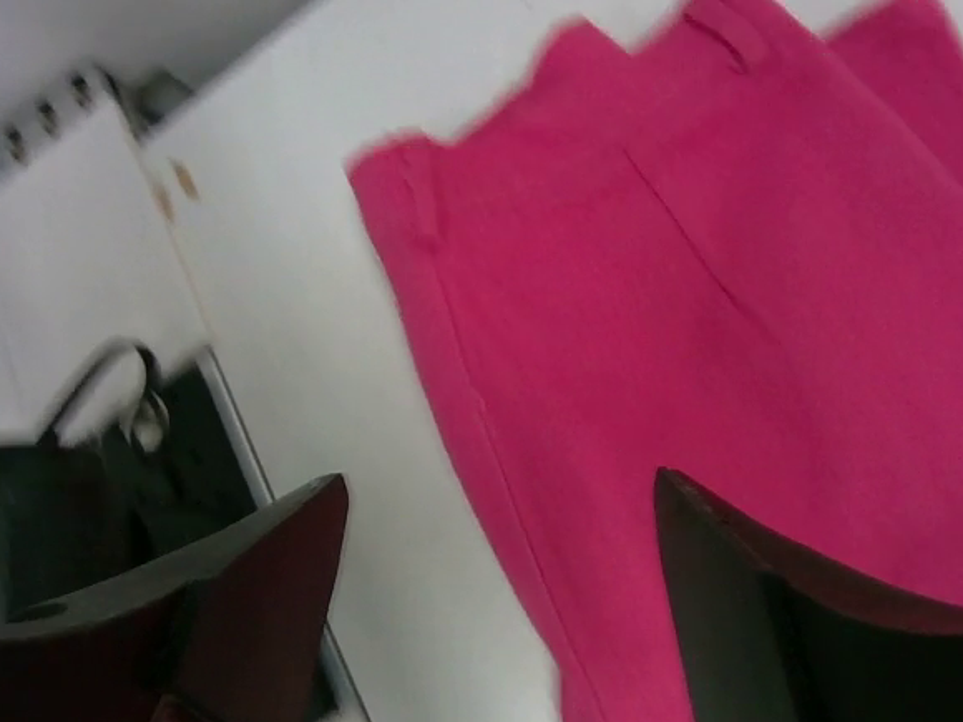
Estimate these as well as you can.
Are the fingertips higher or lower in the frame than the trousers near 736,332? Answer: lower
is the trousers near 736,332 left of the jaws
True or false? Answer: false
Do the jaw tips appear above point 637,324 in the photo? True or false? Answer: false
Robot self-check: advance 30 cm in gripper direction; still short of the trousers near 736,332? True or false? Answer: false
